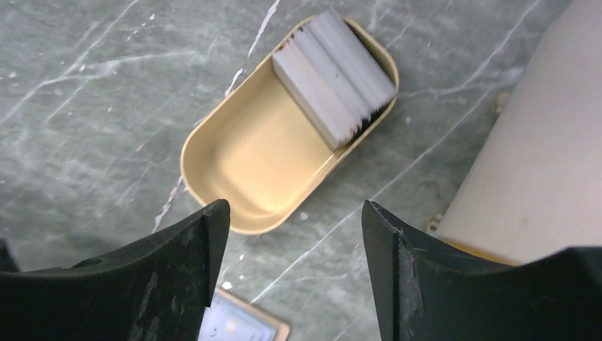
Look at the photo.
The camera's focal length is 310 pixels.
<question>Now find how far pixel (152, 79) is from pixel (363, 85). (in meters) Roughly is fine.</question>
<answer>The actual distance between pixel (363, 85) and pixel (152, 79) is close to 0.20 m.</answer>
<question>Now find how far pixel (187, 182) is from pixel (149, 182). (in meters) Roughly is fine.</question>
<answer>The actual distance between pixel (149, 182) and pixel (187, 182) is close to 0.07 m.</answer>
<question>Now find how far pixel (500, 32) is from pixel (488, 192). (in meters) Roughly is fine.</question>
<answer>The actual distance between pixel (488, 192) and pixel (500, 32) is close to 0.21 m.</answer>
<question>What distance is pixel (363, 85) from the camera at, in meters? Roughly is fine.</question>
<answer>In camera coordinates, pixel (363, 85) has a depth of 0.23 m.</answer>
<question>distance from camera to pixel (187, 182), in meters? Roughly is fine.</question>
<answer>The range from the camera to pixel (187, 182) is 0.24 m.</answer>
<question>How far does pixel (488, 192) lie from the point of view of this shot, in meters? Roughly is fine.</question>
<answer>The distance from the camera to pixel (488, 192) comes out to 0.16 m.</answer>
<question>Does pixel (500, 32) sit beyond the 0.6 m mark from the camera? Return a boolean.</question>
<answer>False</answer>
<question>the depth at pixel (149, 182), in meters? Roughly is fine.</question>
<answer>Pixel (149, 182) has a depth from the camera of 0.29 m.</answer>
